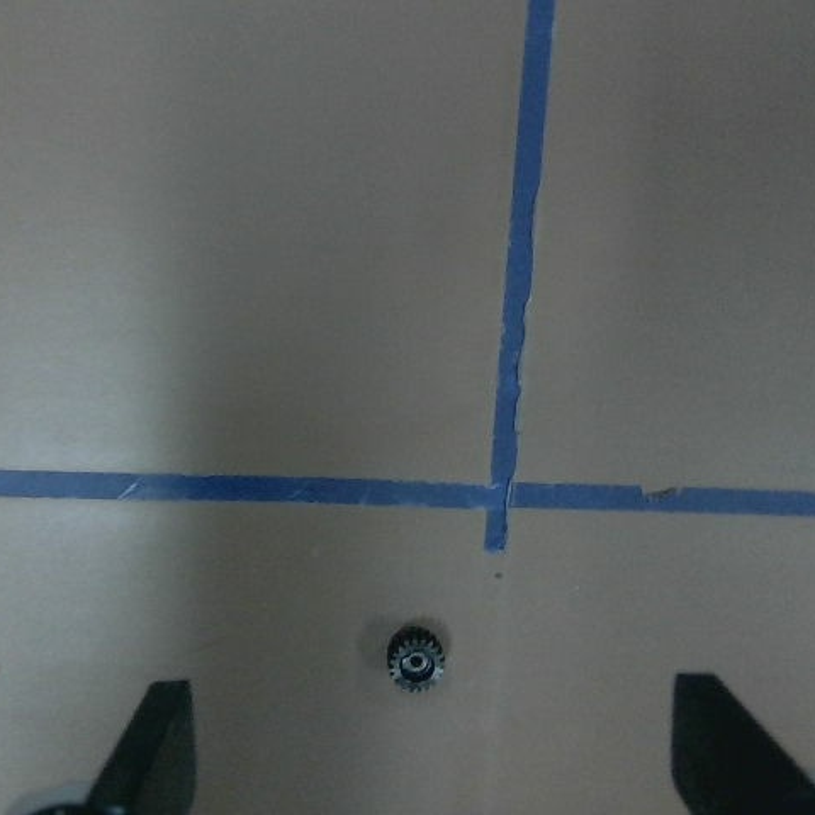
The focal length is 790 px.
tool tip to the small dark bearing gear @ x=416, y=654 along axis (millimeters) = 133
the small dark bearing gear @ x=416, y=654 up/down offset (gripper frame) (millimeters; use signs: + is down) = 49
